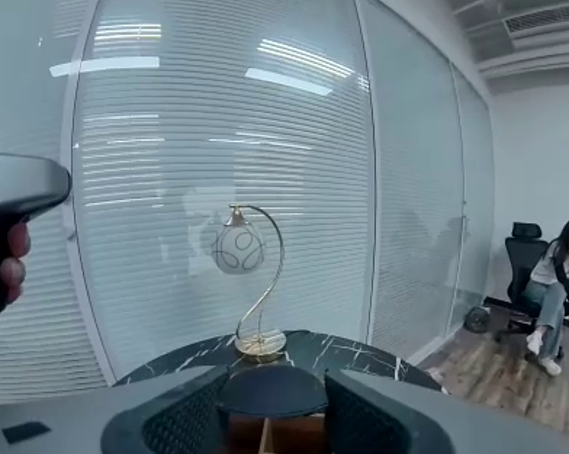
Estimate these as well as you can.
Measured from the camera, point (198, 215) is 25 inches away.
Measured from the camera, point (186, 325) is 24 inches away.
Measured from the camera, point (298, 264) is 31 inches away.
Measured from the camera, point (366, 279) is 38 inches away.
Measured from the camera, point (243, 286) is 27 inches away.
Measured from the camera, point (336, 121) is 33 inches away.
